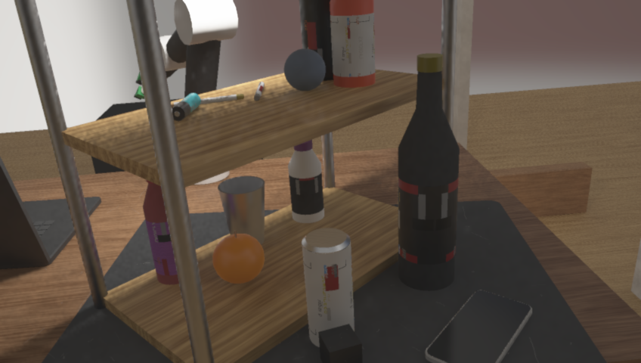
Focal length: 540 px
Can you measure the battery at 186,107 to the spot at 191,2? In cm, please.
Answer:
33.3 centimetres
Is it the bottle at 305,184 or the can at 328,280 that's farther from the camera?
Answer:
the bottle
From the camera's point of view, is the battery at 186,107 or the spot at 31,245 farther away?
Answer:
the spot at 31,245
